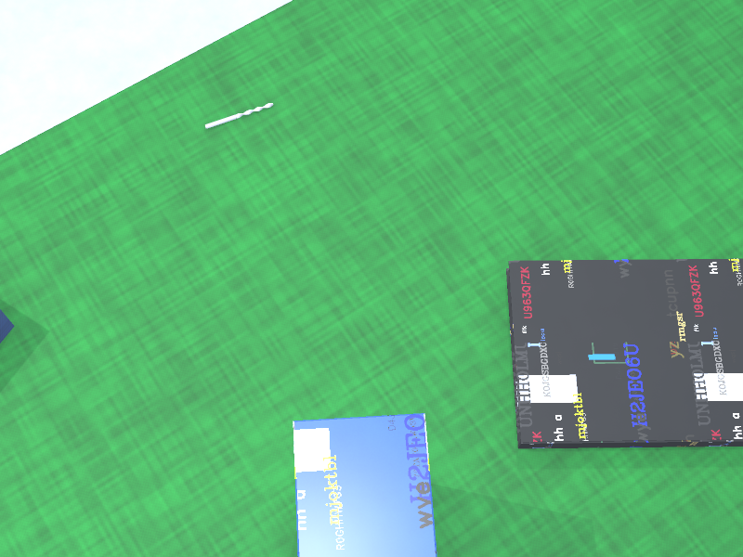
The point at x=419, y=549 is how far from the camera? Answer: approximately 0.536m
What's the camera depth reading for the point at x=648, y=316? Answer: approximately 0.739m
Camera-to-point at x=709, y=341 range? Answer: approximately 0.732m
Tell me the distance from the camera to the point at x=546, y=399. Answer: approximately 0.715m
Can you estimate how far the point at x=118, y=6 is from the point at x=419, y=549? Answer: approximately 1.614m
